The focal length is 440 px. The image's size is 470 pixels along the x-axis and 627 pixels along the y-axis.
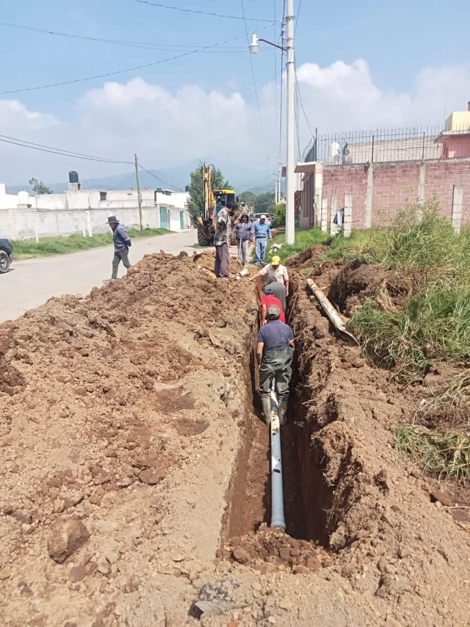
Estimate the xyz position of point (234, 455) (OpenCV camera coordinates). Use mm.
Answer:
(-8, 1523, 4727)

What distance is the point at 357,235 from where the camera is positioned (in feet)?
40.0

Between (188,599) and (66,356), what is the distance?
3006mm

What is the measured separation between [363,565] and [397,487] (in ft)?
2.51

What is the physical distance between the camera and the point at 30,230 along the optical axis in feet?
123

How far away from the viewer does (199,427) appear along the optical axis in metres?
4.54

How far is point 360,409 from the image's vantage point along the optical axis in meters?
4.38

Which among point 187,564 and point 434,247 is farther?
point 434,247

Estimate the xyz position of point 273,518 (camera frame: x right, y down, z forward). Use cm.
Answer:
(38, 202, 436)

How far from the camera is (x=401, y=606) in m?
2.34

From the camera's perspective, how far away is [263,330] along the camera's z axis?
6523 millimetres

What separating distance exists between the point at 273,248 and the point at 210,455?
12269mm

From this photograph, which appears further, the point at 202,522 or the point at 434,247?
the point at 434,247

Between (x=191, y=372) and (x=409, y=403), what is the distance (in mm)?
2575

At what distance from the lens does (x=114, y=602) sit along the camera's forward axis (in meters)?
2.55

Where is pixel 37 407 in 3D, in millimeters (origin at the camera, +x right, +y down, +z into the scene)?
(-1771, 840, 3957)

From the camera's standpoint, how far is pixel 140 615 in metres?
2.46

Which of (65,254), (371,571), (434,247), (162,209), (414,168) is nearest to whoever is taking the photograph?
(371,571)

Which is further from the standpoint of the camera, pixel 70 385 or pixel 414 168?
pixel 414 168

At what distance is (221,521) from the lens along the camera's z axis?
3711mm

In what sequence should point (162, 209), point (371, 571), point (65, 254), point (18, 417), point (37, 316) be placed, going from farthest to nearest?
point (162, 209)
point (65, 254)
point (37, 316)
point (18, 417)
point (371, 571)

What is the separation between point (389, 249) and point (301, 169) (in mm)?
15997

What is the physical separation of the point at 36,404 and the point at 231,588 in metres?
2.38
